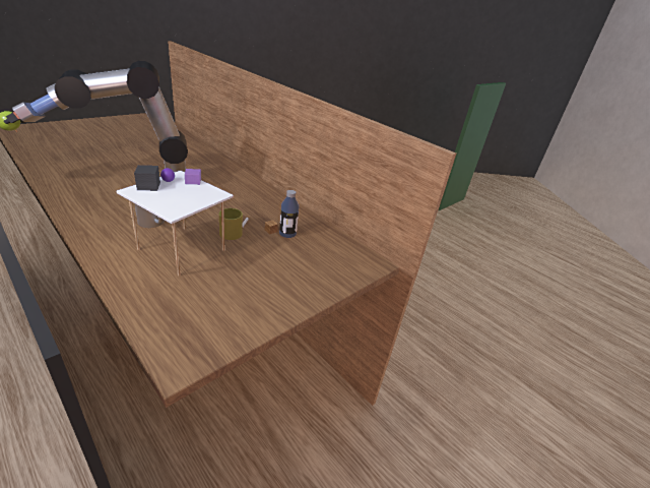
- Is the cube seen at (147,178) more in the foreground than the mug seen at (233,225)?
= Yes
- Is pixel (183,183) more in the foreground than pixel (116,348)?
= Yes
- Is pixel (76,96) more in the foreground than pixel (205,109)?
= Yes
- Is pixel (417,464) more in the foreground than the bottle seen at (288,216)?
= No
